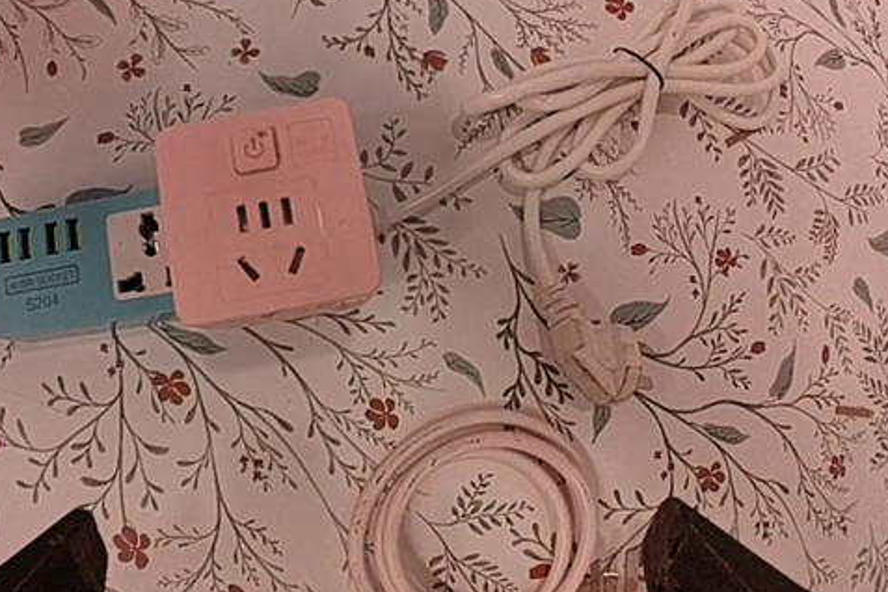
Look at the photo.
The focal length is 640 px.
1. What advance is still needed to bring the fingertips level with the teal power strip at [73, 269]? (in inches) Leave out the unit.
5.4
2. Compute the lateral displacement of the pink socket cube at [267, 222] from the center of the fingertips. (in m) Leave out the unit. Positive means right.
-0.029
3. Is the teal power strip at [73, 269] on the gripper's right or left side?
left
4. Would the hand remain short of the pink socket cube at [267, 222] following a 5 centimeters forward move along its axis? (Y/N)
Y
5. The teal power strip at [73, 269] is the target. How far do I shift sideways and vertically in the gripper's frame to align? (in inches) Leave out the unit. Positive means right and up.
(-4.5, -0.9)
